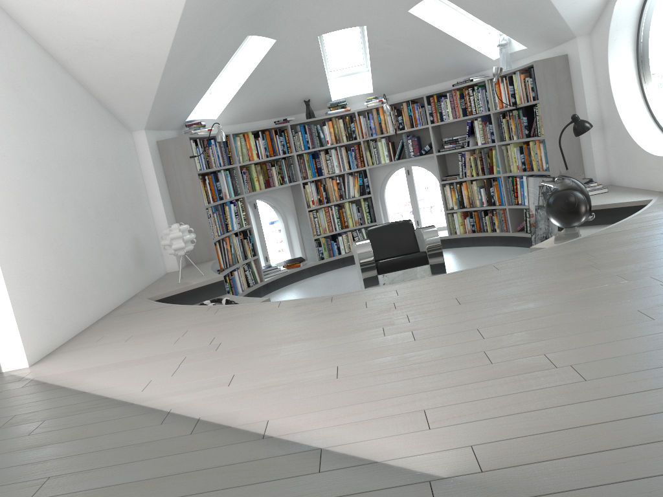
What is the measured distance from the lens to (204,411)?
7.25 ft

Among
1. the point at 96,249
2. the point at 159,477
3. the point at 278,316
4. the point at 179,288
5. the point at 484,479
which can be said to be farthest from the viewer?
the point at 179,288

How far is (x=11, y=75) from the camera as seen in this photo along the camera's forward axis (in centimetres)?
383

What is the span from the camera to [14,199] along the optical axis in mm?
3580

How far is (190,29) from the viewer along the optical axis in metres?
4.61

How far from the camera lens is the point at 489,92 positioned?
22.2 feet

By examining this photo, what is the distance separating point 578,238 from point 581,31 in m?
2.68

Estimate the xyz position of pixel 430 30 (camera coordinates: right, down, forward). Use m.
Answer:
(1.15, -2.31, 6.61)

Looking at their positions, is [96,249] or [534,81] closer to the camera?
[96,249]

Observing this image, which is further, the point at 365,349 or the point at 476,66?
the point at 476,66

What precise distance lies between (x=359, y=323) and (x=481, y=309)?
609 millimetres

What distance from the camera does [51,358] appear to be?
11.4 ft

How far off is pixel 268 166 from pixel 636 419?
6.22m

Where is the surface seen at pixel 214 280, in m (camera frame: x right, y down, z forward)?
(-1.04, 0.44, 5.09)

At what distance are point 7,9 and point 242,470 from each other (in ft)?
12.0

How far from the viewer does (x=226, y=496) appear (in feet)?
5.25

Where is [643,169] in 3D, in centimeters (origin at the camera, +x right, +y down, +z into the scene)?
(273, -54, 501)

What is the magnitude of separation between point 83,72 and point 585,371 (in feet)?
14.4

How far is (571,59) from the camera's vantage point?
5.75 m

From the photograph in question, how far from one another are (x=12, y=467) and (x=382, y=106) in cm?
640

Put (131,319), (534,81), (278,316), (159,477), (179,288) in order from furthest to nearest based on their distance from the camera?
(534,81), (179,288), (131,319), (278,316), (159,477)

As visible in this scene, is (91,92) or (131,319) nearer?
(131,319)

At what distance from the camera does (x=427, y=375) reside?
6.96ft
